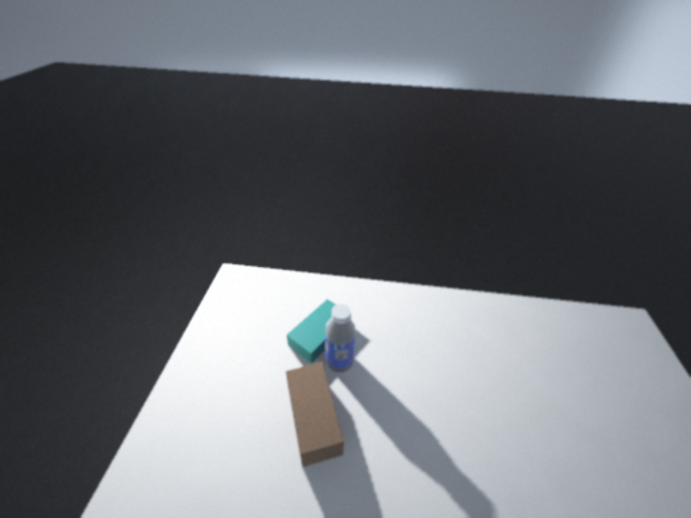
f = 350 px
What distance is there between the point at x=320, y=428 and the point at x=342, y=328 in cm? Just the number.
15
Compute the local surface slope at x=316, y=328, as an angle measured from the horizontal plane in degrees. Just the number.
0
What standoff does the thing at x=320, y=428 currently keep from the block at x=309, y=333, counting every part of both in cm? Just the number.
3
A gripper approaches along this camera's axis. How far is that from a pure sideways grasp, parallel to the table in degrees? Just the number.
42
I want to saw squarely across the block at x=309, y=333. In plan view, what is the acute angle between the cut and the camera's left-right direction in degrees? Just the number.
37
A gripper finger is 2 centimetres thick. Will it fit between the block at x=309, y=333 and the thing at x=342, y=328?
no
